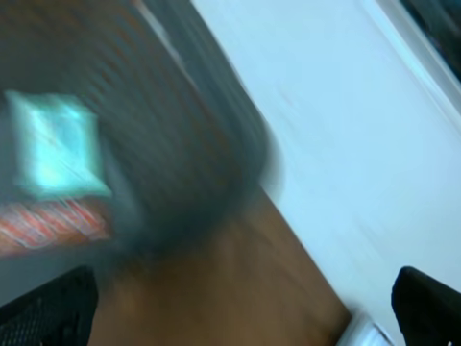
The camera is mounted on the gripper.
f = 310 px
**How far would the fingers have to move in a straight line to touch the pale green plastic packet? Round it. Tell me briefly.**
roughly 39 cm

